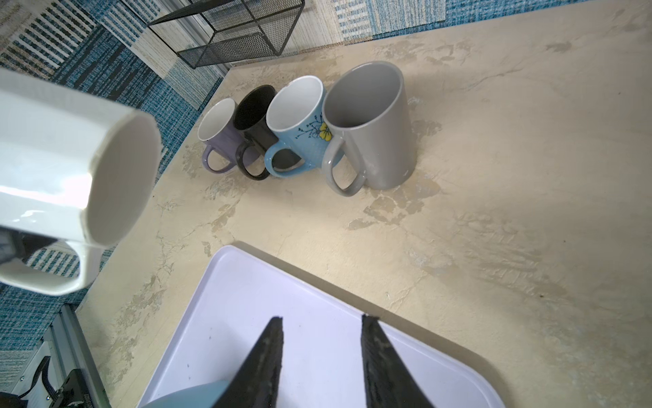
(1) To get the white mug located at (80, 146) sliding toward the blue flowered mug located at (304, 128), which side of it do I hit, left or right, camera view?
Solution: Left.
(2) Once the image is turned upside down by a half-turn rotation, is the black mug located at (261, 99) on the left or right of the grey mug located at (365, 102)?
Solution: Right.
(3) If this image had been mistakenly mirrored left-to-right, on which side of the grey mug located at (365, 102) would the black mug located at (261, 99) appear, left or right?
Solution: Right.
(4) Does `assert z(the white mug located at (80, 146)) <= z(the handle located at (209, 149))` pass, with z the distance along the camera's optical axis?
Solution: Yes.
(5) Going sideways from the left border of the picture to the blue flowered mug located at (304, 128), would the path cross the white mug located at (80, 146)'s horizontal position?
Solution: Yes.
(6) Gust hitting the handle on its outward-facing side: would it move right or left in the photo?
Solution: Right.
